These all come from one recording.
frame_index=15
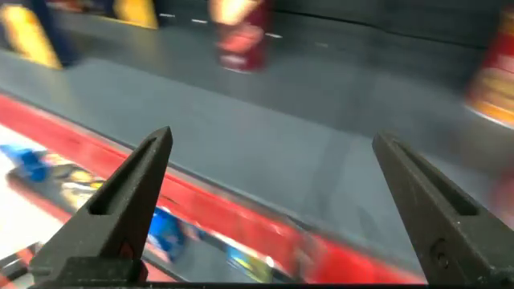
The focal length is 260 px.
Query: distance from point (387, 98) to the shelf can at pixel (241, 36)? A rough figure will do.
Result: 214 millimeters
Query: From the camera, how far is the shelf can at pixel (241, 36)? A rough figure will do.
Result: 366 millimeters
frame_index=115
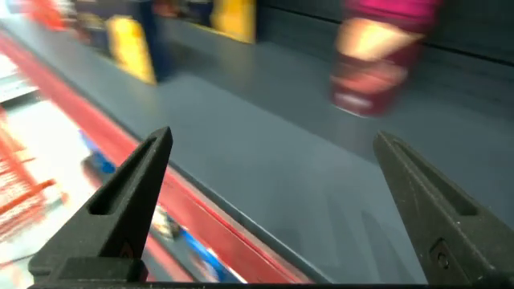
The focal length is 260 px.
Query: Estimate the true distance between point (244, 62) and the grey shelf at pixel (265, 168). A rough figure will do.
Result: 212 millimeters
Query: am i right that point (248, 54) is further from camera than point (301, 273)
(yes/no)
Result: Yes
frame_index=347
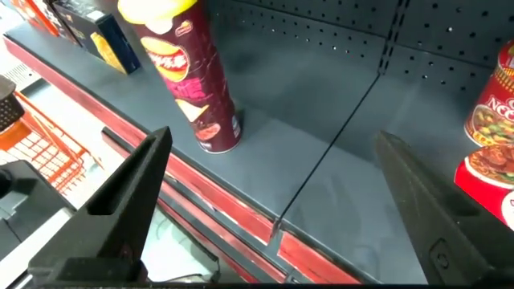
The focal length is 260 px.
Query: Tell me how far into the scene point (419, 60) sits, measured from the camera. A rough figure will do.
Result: 381 millimeters
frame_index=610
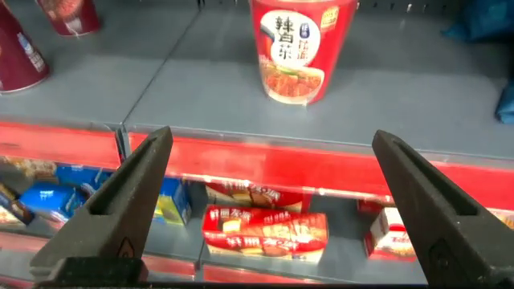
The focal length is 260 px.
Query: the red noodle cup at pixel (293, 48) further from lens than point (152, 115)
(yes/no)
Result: No
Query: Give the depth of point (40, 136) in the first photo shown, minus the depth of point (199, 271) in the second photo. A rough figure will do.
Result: -195 millimeters
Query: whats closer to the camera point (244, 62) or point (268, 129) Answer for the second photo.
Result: Point (268, 129)
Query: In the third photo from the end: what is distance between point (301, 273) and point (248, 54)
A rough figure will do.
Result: 339 millimeters
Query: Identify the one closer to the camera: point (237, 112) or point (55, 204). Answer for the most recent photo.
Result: Point (237, 112)
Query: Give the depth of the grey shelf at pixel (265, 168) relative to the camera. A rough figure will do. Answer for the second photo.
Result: 267 millimeters
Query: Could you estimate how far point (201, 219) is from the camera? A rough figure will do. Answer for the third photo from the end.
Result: 253 millimeters
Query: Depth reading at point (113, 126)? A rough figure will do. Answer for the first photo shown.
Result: 302 millimeters
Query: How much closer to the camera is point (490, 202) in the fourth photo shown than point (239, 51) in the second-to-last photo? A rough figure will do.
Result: 270 millimeters
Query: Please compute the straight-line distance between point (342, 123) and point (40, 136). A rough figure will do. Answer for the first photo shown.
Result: 390 millimeters
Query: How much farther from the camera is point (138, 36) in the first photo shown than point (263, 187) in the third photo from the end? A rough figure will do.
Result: 221 millimeters
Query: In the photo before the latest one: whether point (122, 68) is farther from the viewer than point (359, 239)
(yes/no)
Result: Yes
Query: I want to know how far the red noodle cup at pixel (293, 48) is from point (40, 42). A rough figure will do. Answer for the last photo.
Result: 382 millimeters
